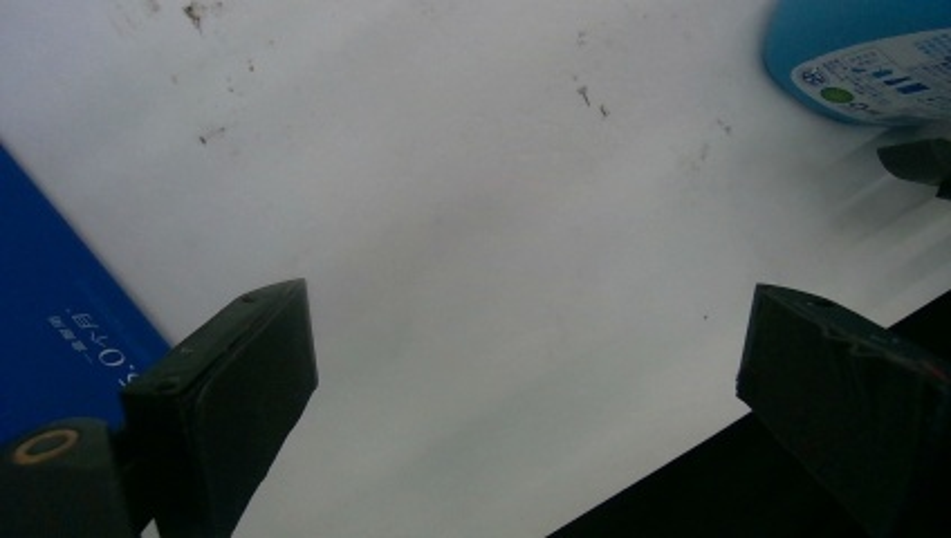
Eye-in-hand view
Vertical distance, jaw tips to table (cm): 8.4
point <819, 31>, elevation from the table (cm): 3.2
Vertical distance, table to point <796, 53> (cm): 2.0
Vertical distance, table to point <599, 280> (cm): 0.0
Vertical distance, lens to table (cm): 19.2
